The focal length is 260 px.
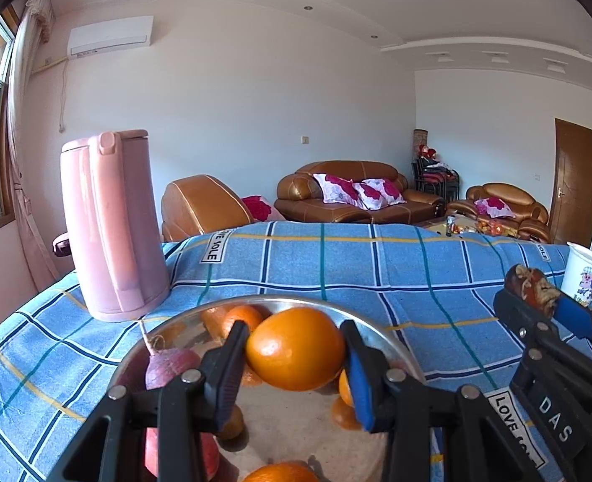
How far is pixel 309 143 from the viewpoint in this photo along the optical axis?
2823 mm

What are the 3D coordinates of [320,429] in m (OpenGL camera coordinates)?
(0.018, -0.132, -0.145)

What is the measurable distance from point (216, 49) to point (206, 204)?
6.249 ft

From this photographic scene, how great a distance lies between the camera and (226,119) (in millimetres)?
2221

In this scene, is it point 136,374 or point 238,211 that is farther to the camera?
point 238,211

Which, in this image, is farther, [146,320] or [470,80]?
[470,80]

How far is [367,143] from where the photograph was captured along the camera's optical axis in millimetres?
3349

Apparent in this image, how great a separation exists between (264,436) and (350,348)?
112mm

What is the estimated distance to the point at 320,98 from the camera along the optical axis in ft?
9.047

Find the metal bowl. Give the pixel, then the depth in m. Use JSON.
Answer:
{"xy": [402, 355], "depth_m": 0.170}

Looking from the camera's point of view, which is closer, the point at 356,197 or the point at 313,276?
the point at 313,276

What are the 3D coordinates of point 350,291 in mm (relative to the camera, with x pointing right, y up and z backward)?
(69, -64, -318)

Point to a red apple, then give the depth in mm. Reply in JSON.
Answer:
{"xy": [209, 455], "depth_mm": 93}

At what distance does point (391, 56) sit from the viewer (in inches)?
127.77

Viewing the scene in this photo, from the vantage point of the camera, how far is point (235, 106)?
87.97 inches

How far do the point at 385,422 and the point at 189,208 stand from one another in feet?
4.067

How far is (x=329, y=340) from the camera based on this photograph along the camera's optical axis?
0.092m

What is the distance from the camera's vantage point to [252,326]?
20.7cm

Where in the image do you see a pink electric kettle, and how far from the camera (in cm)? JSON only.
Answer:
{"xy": [112, 223], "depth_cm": 18.4}

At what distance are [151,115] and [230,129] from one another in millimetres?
791
